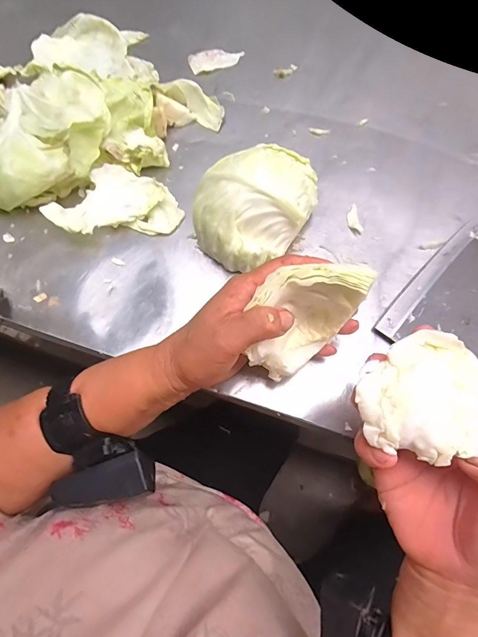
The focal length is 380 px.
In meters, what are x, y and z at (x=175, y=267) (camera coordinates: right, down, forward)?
(-0.062, -0.049, 0.373)

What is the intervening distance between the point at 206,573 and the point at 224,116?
1.558ft

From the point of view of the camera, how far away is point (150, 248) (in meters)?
0.382

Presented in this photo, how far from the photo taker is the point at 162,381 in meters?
0.275

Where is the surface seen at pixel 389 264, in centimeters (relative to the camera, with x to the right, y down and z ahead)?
(15.2, -5.5, 38.7)

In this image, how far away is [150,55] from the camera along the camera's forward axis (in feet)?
1.730

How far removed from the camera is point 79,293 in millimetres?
357

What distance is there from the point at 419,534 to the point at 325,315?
15.2 cm

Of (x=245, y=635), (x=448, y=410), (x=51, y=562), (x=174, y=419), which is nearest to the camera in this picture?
(x=448, y=410)

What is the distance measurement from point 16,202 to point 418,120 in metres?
0.472

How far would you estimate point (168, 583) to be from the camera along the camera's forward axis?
24.8 cm

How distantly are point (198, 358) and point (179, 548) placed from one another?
14.9 centimetres

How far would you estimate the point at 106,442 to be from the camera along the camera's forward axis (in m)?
0.286

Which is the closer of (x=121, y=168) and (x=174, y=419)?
(x=121, y=168)

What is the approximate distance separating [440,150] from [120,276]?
39.7 centimetres

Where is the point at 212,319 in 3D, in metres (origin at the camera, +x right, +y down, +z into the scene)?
(-0.018, 0.001, 0.258)

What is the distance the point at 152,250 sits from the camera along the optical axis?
38.1 cm

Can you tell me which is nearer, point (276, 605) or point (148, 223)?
point (276, 605)

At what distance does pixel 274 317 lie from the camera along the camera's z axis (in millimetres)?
245

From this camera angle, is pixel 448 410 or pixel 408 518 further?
pixel 408 518

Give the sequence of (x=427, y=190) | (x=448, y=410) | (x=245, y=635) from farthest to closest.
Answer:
(x=427, y=190) > (x=245, y=635) > (x=448, y=410)

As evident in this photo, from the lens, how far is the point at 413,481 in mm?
243

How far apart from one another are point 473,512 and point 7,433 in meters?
0.308
